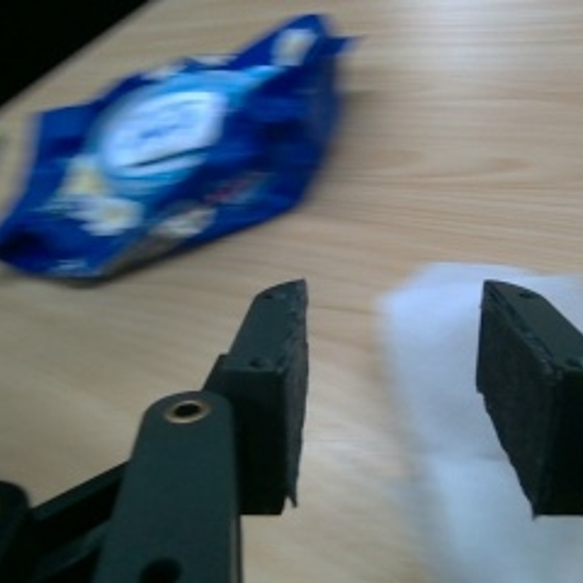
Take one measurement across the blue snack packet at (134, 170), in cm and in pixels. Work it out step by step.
Physical size: about 18.9 cm
Endpoints: (5, 216), (338, 99)
Apparent size = sqrt((338 - 5)^2 + (216 - 99)^2) = 353 px
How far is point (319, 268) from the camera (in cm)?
22.7
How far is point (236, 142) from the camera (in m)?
0.24
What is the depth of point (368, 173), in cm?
26.1
